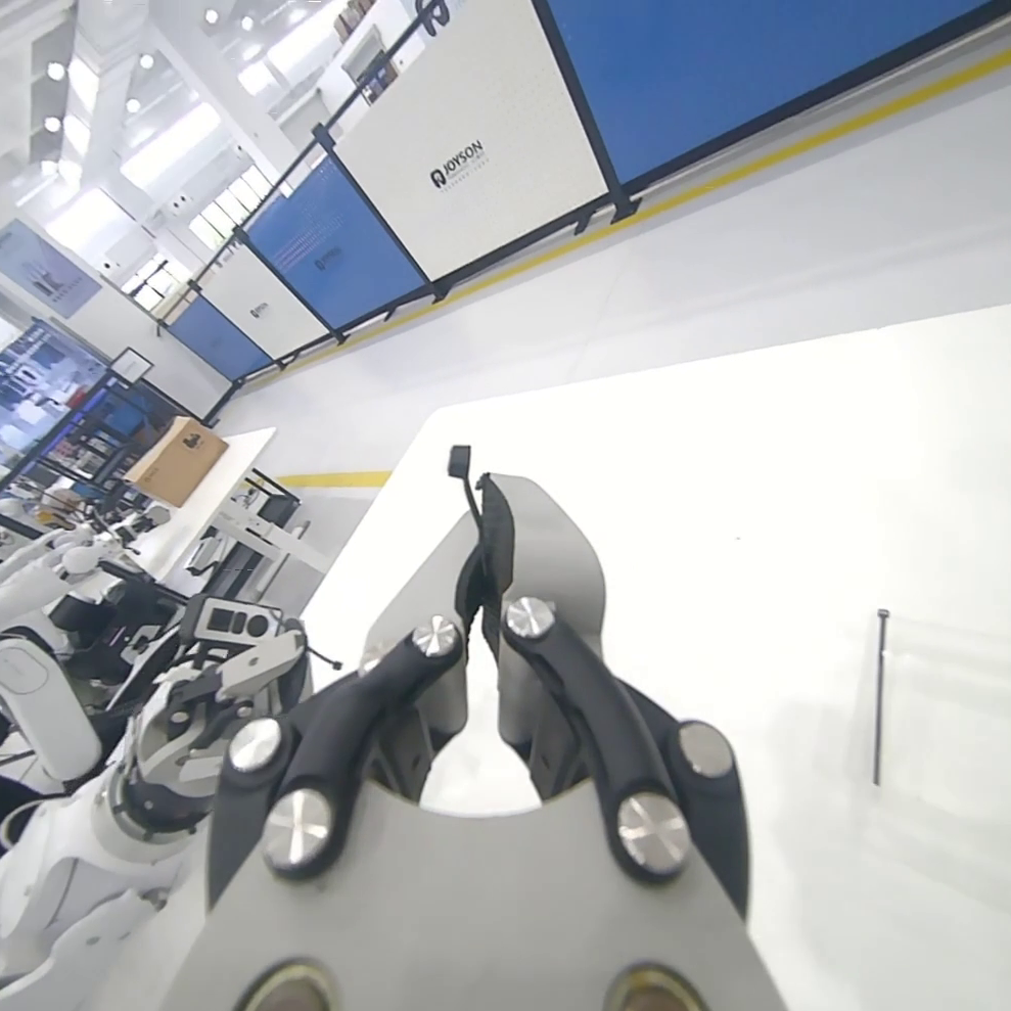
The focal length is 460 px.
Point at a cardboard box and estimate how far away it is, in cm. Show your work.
Pixel: (178, 462)
Edge pixels: (149, 495), (203, 426)
Apparent span = √((203 − 149)² + (495 − 426)²) = 88 px
Physical span ≈ 30.4 cm
Depth = focal length × physical span ÷ apparent span = 460 × 30.4 ÷ 88 = 158.9 cm
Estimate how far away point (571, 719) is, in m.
0.074
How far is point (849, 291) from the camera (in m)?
1.296
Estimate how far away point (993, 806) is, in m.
0.225
